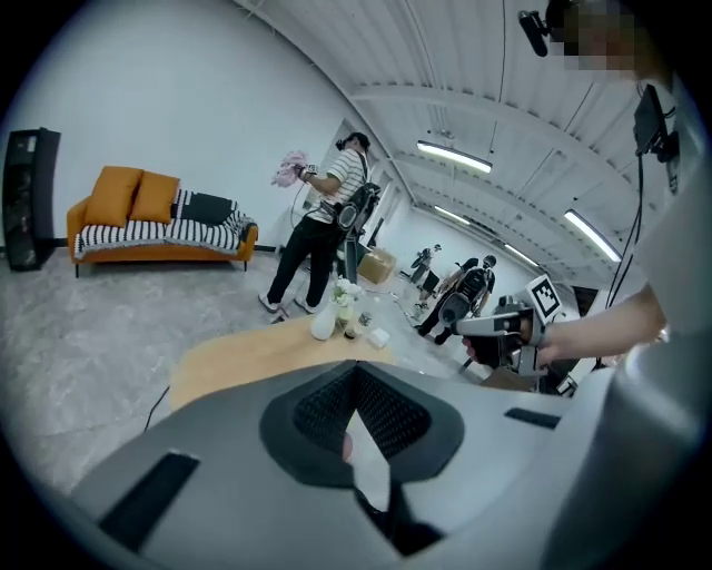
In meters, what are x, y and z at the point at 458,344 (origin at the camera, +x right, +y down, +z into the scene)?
(1.826, 1.110, 2.595)

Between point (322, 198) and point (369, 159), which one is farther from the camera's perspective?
point (369, 159)

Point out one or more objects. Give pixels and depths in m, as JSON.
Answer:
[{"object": "person", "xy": [324, 228], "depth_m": 1.179}]

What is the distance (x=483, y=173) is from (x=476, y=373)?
11.016 feet

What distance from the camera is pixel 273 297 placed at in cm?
136.4

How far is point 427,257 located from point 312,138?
4.276 meters

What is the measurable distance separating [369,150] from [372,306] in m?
3.474

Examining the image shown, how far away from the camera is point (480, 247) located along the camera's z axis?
4245 millimetres

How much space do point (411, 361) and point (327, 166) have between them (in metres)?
3.018

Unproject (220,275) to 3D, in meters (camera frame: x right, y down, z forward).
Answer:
(-1.315, -0.061, 1.389)

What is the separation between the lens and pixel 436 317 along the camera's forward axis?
6.805ft

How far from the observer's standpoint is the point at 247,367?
1.454 feet

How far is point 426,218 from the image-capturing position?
4.778m

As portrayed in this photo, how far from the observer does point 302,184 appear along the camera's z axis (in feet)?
7.343

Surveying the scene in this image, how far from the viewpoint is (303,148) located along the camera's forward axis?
190.2 centimetres

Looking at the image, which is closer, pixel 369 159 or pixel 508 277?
pixel 369 159

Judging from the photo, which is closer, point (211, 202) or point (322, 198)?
point (322, 198)

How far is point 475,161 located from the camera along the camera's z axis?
5.647ft
